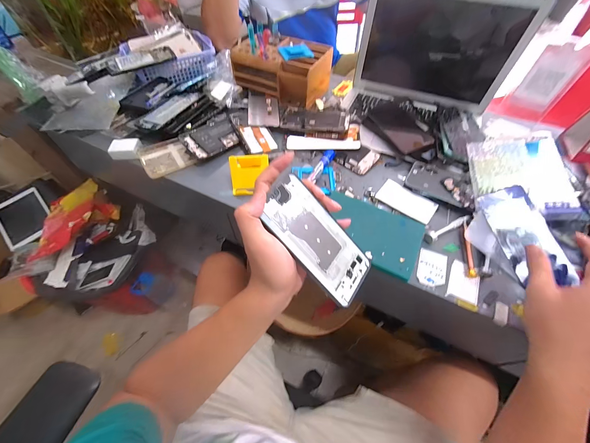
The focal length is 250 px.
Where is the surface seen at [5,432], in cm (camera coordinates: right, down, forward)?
(-39.6, 28.8, 34.0)

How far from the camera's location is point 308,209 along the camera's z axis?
0.986 ft

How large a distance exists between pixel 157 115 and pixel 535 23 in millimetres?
748

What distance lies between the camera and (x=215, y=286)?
61.2 centimetres

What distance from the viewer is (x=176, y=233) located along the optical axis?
38.05 inches

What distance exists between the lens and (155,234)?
0.895 meters

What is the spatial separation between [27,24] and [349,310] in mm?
1183

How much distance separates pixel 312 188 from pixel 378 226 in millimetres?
157

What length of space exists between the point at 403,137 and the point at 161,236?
33.46 inches

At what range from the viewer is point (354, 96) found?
64.5 cm

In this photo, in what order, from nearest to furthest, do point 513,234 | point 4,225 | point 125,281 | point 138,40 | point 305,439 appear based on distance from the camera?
point 513,234 < point 305,439 < point 138,40 < point 125,281 < point 4,225

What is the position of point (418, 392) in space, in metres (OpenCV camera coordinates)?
(0.261, 0.362, 0.526)

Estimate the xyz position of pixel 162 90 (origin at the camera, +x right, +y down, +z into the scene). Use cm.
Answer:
(-32.6, -32.2, 61.1)

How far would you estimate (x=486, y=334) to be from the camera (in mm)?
492

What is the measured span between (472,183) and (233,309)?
46.0 centimetres

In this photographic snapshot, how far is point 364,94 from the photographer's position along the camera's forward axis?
647 mm

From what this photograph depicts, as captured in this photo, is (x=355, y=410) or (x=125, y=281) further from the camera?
(x=125, y=281)

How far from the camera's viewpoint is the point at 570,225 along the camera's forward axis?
403mm

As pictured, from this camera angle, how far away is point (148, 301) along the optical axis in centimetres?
90.5

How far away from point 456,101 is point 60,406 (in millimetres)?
964

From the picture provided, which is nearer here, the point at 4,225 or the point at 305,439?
the point at 305,439

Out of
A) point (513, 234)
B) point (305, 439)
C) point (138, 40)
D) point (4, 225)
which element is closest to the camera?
point (513, 234)
